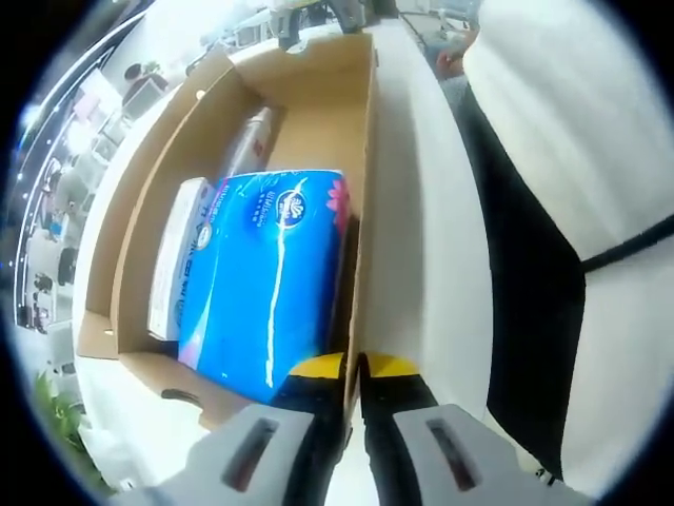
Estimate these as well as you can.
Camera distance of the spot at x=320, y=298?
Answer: Around 10.6 centimeters
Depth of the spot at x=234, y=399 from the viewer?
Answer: Around 8.6 centimeters
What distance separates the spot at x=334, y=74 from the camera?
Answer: Around 16.9 centimeters
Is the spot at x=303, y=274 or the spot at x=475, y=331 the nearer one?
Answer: The spot at x=303, y=274
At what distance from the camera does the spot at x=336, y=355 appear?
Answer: Around 9.6 centimeters
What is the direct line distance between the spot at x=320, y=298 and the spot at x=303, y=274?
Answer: Around 1.4 centimeters
